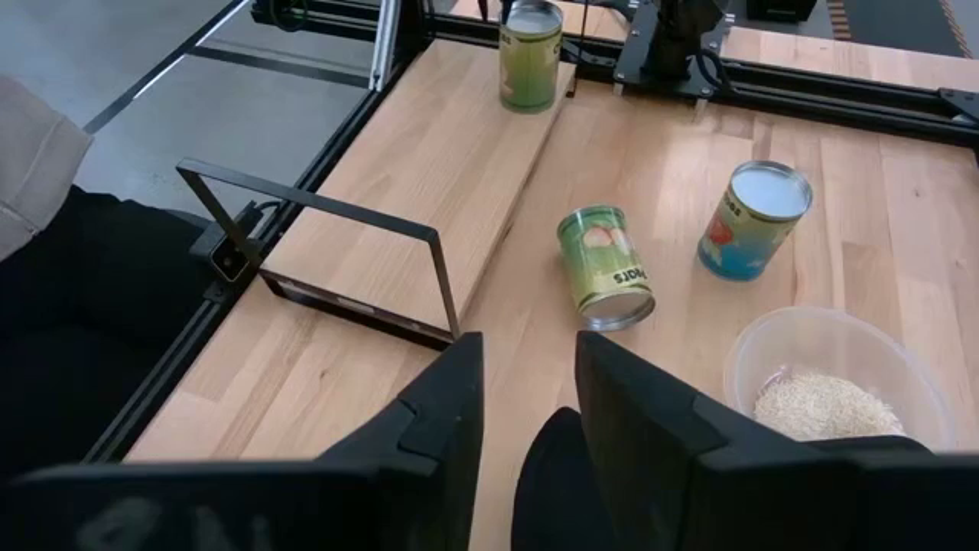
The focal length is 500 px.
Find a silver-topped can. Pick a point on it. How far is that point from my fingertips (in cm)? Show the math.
Where the fingertips would meet: at (535, 359), depth ≈ 10.9 cm
Silver-topped can: at (767, 199), depth ≈ 41.7 cm
Ahead = object depth - fingertip depth = 41.7 - 10.9 = 30.8 cm
Right of the fingertips ≈ 22.7 cm
Down from the fingertips ≈ -8.2 cm
Straight-line distance = √(ahead² + right² + down²) = √(30.8² + 22.7² + (-8.2)²) = 39.1 cm
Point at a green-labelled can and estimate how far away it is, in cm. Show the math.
Position in the image: (606, 274)
Edges: (587, 206), (621, 327)
Span in pixels = √((621 - 587)² + (327 - 206)²) = 126 px
Actual span ≈ 11.6 cm
Distance = focal length × actual span / span in pixels = 500 × 11.6 / 126 = 46.0 cm
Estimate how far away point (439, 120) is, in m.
0.569
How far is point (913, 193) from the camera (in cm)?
54.2
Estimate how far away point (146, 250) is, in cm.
59.1
